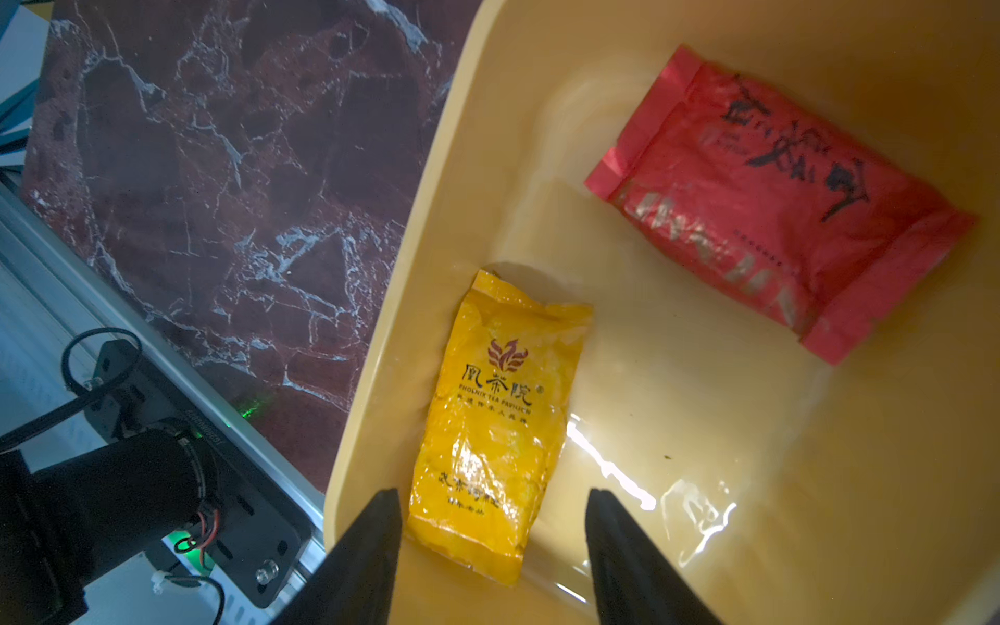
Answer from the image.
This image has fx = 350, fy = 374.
- Suppose the picture is reflected across a vertical line. Would the orange-yellow sachet seen at (x=498, y=427) then sit to the left or right of the red sachet seen at (x=779, y=200)?
= right
- If paper is unrolled rightward across the image from beyond both, which of the orange-yellow sachet seen at (x=498, y=427) or the red sachet seen at (x=779, y=200) vanishes under it second?
= the red sachet
